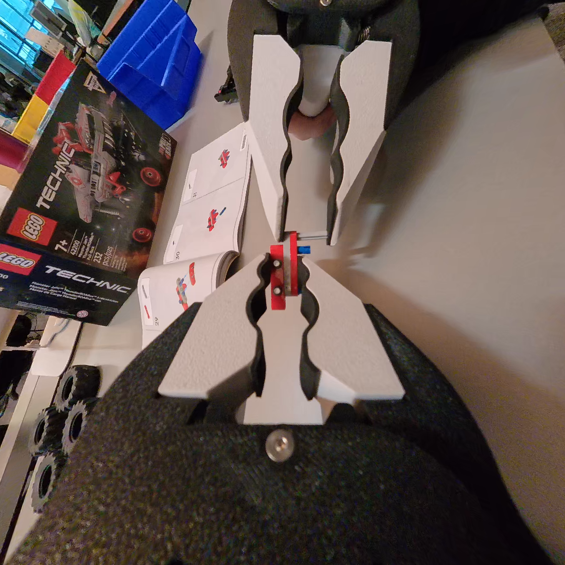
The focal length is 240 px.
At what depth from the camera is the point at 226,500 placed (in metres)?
0.043

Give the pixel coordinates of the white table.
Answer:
(458,214)

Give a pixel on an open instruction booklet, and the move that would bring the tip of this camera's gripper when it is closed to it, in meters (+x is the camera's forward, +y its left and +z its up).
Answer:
(214, 198), offset (0.139, 0.084, 0.088)

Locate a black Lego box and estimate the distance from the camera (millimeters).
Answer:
(76, 198), 276 millimeters

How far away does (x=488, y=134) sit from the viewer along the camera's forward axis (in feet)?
0.490

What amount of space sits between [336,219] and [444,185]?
85 mm

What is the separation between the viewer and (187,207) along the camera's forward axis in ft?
1.055

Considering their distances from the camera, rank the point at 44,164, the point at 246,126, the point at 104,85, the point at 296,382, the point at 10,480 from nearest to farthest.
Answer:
the point at 246,126
the point at 296,382
the point at 44,164
the point at 104,85
the point at 10,480

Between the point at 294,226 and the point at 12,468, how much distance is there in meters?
0.561

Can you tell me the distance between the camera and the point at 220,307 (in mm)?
94

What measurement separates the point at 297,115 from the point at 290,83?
0.059 m

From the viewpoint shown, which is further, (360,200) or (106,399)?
(360,200)

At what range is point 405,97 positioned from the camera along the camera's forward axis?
19.1 cm

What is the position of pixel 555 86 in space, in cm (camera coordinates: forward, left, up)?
(13.8, -15.9, 11.4)

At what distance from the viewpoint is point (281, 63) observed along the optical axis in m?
0.120

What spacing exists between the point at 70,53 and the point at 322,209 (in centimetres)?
605.4

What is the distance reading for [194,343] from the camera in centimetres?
7.8

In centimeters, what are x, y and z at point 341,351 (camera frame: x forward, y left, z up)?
(7.6, -1.9, -2.2)

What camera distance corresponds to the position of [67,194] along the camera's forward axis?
10.63 inches

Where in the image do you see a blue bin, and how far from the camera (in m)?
(153, 67), 0.525 m

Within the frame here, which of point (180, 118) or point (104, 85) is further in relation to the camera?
point (180, 118)

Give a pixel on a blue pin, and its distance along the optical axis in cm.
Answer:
(304, 249), 14.0 cm
